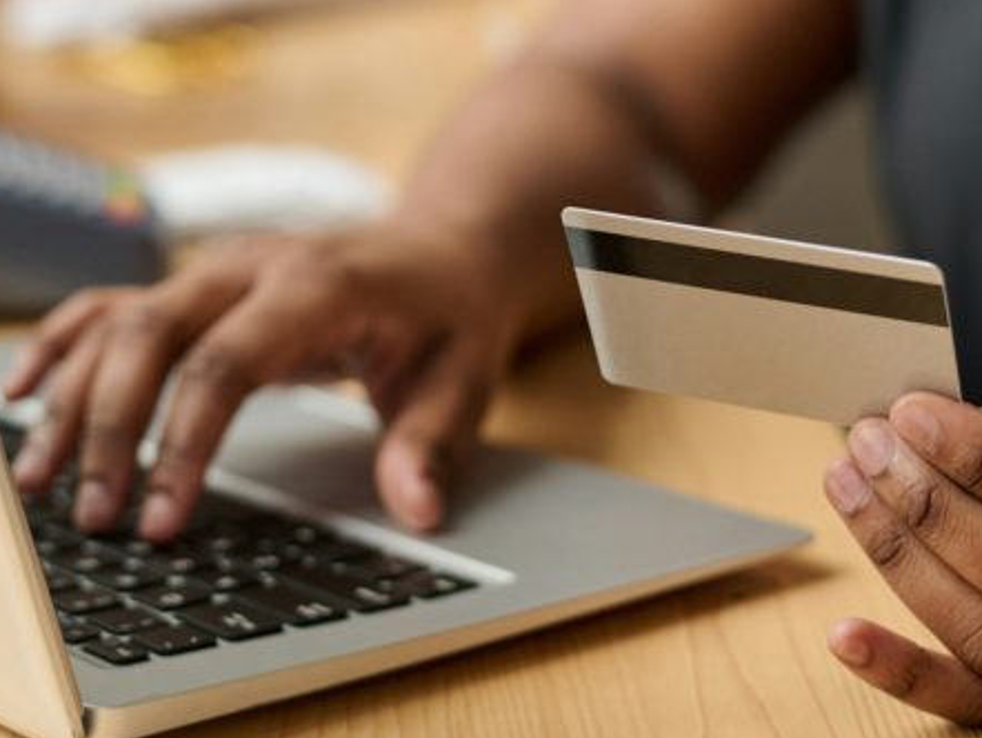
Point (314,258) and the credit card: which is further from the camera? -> Point (314,258).
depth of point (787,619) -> Approximately 80.2cm.
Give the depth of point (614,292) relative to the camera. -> Approximately 71.5cm.
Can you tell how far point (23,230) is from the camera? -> Approximately 102.5cm.
